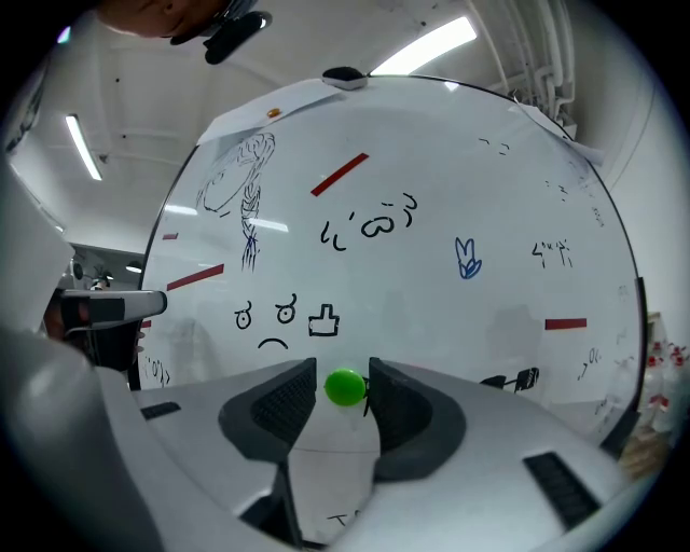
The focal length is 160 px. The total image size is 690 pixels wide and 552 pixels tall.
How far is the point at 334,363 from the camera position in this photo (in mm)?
115

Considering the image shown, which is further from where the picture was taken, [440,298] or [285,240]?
[285,240]

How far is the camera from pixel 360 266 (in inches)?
5.14

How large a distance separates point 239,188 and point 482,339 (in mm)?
313

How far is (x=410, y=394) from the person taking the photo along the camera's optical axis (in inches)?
2.49

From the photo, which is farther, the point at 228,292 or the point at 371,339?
the point at 228,292

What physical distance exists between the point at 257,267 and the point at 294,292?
49 mm

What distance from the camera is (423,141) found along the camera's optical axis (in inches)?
6.22

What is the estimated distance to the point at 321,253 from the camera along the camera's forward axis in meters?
0.138

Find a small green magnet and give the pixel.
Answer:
[345,387]

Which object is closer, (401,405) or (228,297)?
(401,405)

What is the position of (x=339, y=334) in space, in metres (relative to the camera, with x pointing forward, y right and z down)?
(0.120, -0.005, 0.044)

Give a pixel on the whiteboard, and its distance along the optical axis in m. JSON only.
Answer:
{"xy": [431, 194], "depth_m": 0.138}

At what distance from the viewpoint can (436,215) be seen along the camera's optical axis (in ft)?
0.433

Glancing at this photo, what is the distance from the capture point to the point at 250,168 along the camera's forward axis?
0.189m

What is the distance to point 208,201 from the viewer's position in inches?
7.44

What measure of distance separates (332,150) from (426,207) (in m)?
0.135

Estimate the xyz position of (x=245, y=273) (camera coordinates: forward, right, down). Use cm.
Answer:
(14.6, -9.8, -0.4)

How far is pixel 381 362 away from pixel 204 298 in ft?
0.623
